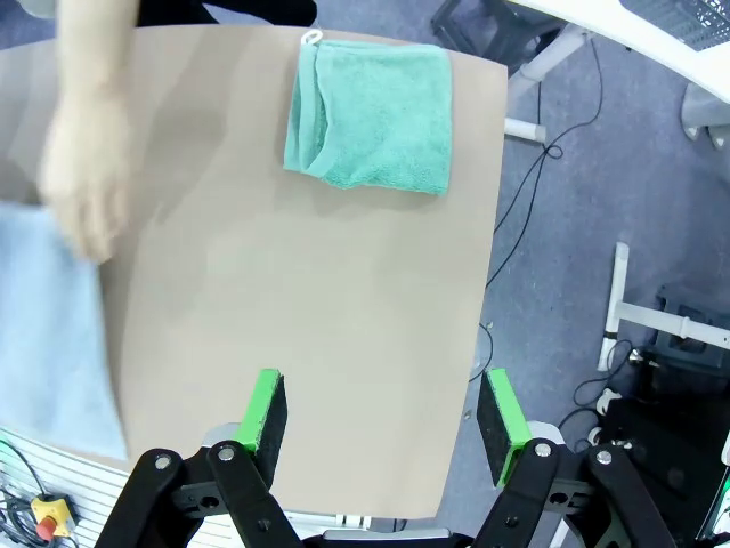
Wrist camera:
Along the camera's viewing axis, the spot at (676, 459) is 94.9 centimeters out.
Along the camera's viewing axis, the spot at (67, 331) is 43.9 centimeters out.
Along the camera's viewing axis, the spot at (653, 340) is 145.6 centimeters out.
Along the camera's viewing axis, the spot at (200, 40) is 42.6 centimeters out.
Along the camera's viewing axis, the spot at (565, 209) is 140.9 centimeters out.
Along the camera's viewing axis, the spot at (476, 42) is 127.6 centimeters out.
